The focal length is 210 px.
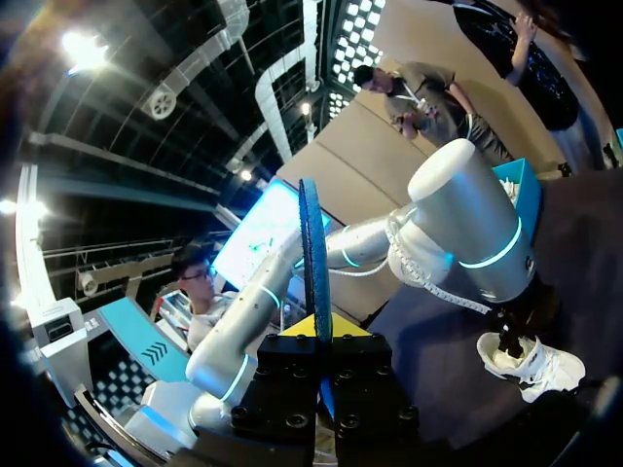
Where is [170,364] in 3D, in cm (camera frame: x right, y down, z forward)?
(-169.2, 137.0, 143.9)

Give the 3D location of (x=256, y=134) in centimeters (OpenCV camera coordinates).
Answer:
(-207.1, -313.8, 534.4)

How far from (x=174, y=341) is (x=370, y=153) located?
3.345m

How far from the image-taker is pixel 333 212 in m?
2.012

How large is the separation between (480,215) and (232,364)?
0.441m

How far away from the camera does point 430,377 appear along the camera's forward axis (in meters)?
0.428

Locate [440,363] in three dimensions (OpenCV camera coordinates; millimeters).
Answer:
(329, 356, 440)

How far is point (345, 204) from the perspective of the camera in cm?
206.0

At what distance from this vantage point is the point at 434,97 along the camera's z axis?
88.6 centimetres

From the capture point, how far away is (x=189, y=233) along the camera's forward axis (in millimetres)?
5882

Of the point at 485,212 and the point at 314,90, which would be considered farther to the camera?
the point at 314,90

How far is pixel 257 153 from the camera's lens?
19.163 feet

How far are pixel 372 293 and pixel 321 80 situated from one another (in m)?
6.295

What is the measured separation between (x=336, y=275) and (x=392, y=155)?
1.552 m

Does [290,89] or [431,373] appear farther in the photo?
[290,89]

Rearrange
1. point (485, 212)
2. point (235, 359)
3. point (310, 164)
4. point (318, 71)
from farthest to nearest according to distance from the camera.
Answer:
point (318, 71), point (310, 164), point (235, 359), point (485, 212)

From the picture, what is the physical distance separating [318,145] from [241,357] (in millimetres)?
2209

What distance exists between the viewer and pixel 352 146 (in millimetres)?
2175

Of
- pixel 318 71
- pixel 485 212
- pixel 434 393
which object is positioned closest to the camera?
pixel 485 212

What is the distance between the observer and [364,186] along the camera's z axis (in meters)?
2.170

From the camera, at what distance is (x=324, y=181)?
204.9cm

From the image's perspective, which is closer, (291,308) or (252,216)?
(252,216)

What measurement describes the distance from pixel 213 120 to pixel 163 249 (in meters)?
4.511
